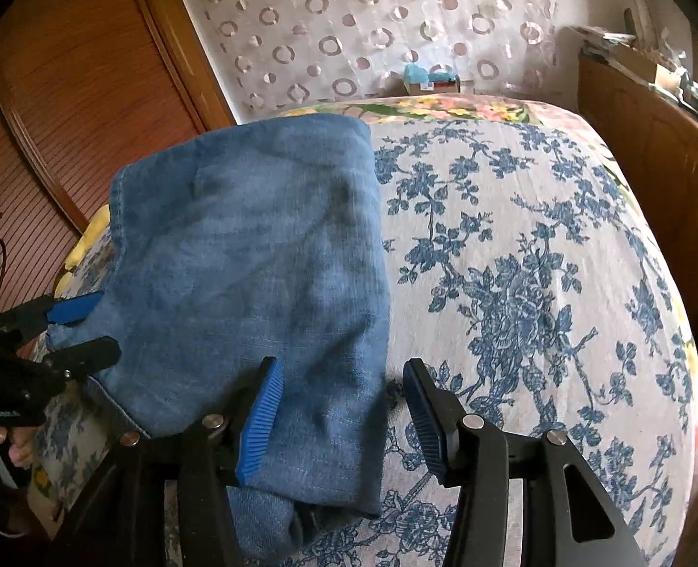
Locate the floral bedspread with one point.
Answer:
(536,253)

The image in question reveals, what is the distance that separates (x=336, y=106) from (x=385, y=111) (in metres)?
0.26

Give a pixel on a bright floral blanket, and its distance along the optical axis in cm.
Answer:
[439,110], 107.3 cm

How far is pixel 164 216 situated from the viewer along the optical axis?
204 mm

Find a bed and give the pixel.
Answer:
(560, 263)

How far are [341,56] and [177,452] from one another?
2.09 m

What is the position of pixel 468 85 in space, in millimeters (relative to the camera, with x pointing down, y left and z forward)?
(-1289, -787, 1508)

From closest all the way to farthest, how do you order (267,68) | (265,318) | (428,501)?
(428,501) < (265,318) < (267,68)

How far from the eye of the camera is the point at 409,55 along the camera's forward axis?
1445 millimetres

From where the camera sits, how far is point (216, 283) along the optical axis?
15.5cm

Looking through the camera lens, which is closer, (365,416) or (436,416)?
(436,416)

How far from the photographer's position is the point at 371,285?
134mm

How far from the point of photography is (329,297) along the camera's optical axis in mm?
132

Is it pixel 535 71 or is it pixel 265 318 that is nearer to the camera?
pixel 265 318

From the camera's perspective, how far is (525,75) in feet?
4.32

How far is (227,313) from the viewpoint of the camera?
0.14 m

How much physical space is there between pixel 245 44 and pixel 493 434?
2.26 metres

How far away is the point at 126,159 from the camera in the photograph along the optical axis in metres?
0.71

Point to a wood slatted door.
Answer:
(74, 110)

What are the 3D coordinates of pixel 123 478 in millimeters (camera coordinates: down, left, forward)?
(46, 53, 44)

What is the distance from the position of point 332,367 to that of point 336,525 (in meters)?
0.07
